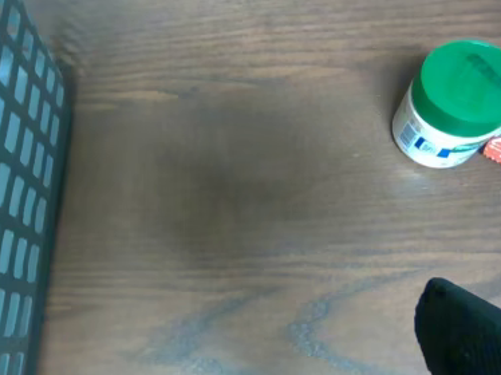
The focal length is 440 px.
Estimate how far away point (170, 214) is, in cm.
36.9
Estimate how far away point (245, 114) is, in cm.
39.8
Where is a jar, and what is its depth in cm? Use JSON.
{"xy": [462, 99], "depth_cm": 28.6}
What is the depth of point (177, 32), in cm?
44.7
